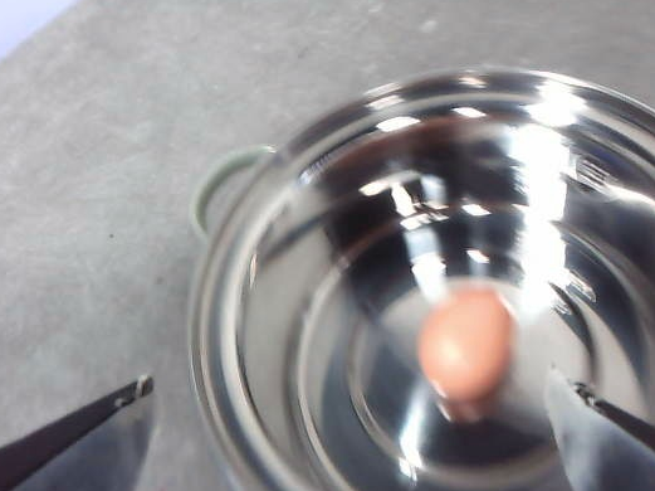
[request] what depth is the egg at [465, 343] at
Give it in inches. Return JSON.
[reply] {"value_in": 10.7}
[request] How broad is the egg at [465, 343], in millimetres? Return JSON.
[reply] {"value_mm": 45}
